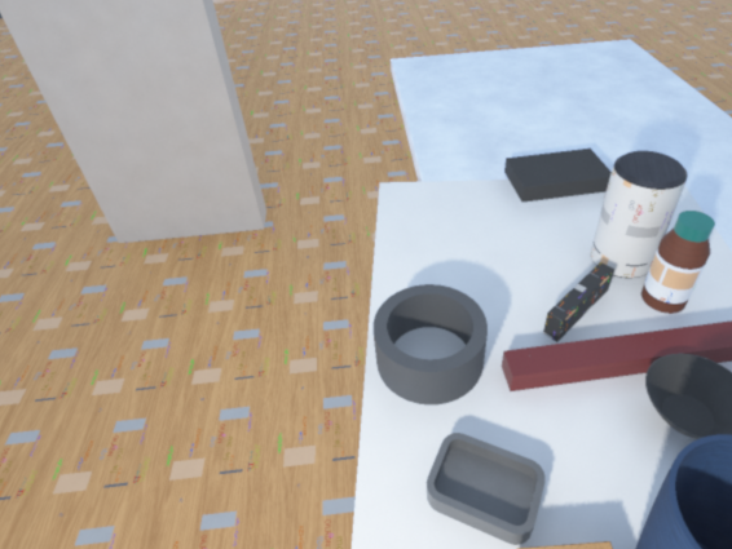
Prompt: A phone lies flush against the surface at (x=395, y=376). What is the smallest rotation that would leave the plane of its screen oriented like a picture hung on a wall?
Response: 0 deg

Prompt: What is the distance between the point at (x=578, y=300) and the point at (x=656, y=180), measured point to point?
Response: 13.2 cm

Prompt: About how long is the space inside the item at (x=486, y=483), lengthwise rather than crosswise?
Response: 6.9 cm

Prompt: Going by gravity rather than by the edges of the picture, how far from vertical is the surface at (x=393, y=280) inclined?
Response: 90 deg

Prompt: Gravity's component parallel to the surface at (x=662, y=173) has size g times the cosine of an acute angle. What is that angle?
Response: 90 deg

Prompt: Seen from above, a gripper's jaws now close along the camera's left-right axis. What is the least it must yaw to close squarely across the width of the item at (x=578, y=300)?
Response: 52 deg

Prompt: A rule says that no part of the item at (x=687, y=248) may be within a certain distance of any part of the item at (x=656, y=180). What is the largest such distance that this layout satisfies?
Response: 1.0 cm

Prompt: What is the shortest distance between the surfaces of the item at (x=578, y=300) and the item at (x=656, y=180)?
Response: 1.9 cm

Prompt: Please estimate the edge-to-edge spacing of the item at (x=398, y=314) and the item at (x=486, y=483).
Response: 3.9 cm

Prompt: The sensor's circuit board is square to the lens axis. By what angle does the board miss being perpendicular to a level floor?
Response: 43 deg

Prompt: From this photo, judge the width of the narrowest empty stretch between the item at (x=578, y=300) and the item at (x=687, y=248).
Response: 3.2 cm

